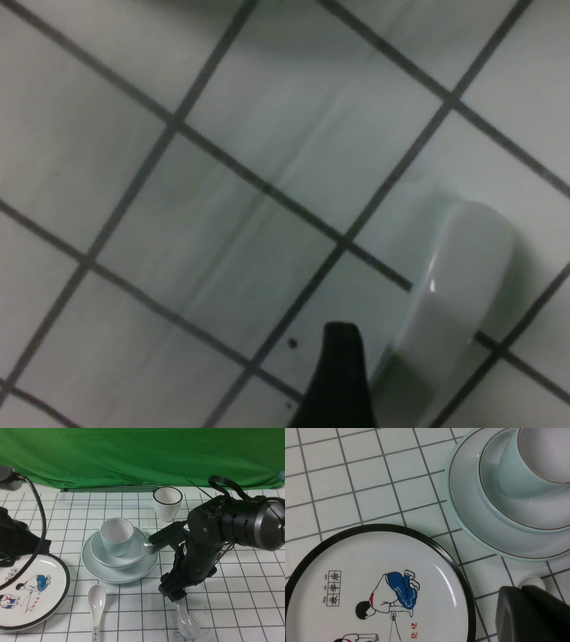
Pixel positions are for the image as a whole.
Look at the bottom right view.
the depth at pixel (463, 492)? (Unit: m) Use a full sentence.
Pixel (463, 492) has a depth from the camera of 0.316 m.
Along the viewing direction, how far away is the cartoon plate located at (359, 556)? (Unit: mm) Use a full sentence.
In camera coordinates, the cartoon plate located at (359, 556) has a depth of 284 mm.
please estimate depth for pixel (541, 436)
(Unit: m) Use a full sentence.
The estimated depth of pixel (541, 436) from the camera is 0.272 m.
